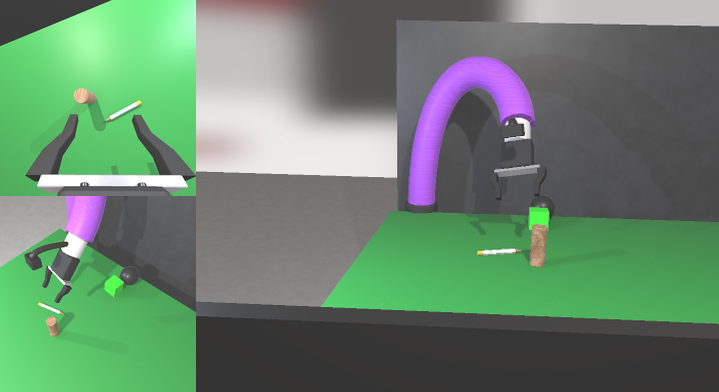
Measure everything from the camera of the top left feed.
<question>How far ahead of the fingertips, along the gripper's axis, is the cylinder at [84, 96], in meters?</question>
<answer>0.058 m forward.</answer>
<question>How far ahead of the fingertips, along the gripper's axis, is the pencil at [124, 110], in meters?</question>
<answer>0.079 m forward.</answer>
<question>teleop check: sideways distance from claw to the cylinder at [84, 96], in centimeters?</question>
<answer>Roughly 3.3 cm to the left.</answer>
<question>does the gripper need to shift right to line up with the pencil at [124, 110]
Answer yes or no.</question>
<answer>Yes.</answer>
